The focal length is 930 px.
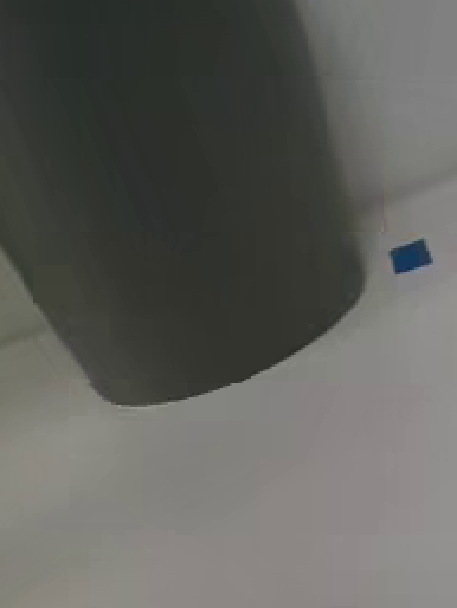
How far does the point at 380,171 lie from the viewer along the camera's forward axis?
23.14 inches

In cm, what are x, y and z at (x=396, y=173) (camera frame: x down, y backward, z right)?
(-7.8, -58.9, 10.1)

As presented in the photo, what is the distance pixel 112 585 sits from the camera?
0.316m

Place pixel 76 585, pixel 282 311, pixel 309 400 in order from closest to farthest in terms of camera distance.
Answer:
pixel 76 585 < pixel 309 400 < pixel 282 311

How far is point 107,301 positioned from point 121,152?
7.1 cm

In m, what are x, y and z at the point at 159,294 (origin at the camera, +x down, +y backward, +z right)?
(-0.004, -0.414, -0.031)

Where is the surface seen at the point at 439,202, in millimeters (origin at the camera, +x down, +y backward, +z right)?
(-57, -552, 119)

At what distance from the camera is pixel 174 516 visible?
13.57 inches

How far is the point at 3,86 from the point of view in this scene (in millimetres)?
376

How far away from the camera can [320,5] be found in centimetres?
54.8

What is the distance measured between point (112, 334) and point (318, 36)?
233 millimetres

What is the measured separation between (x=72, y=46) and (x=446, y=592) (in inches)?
9.59

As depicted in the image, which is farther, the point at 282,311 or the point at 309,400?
the point at 282,311

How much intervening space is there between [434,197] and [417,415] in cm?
24.1

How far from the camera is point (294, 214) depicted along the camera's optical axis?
1.398 ft

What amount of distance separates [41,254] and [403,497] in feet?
0.669

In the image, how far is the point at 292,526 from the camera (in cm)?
31.1

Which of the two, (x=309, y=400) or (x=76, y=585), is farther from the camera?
(x=309, y=400)

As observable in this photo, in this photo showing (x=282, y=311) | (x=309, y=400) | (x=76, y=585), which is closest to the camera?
(x=76, y=585)

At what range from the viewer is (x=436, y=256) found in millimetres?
480

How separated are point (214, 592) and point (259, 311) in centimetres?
16.0

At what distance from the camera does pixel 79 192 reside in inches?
15.57
